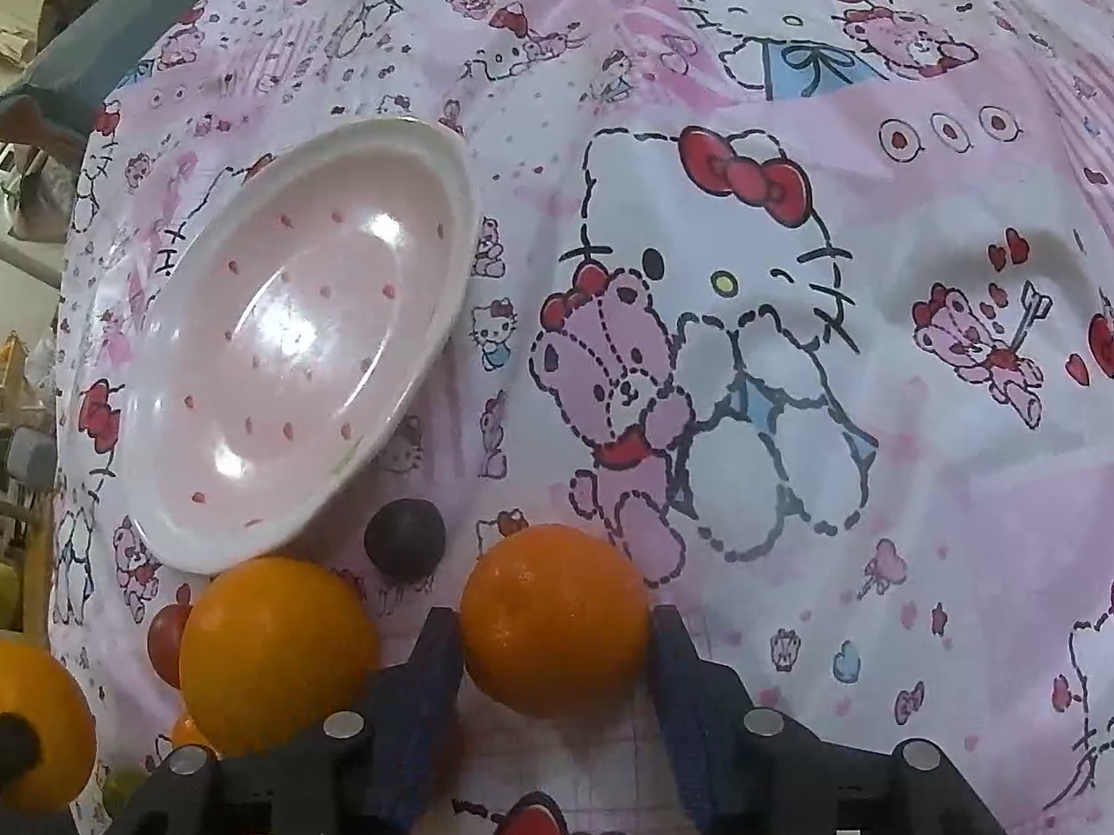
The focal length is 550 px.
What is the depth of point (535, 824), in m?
0.12
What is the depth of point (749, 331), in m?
0.13
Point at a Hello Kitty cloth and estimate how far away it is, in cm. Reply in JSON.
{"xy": [875, 295], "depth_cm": 12.8}
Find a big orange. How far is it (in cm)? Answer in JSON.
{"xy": [553, 616], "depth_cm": 10.2}
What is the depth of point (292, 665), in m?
0.12
